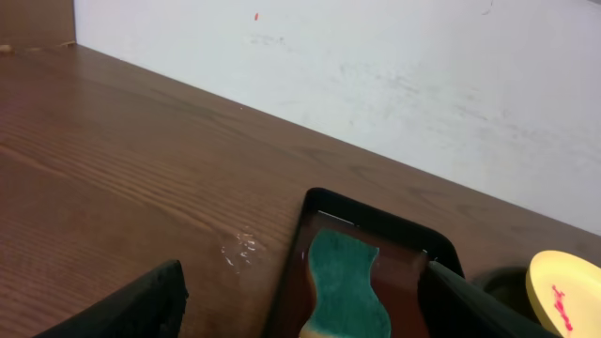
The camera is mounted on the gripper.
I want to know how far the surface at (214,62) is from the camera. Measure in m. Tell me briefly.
It's roughly 0.567 m from the lens.
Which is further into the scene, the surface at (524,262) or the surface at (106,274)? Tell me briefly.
The surface at (524,262) is farther.
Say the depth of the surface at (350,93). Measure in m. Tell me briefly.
0.560 m.
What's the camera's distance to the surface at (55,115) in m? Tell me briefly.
0.396 m from the camera.
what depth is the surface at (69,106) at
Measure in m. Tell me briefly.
That's 0.421 m.
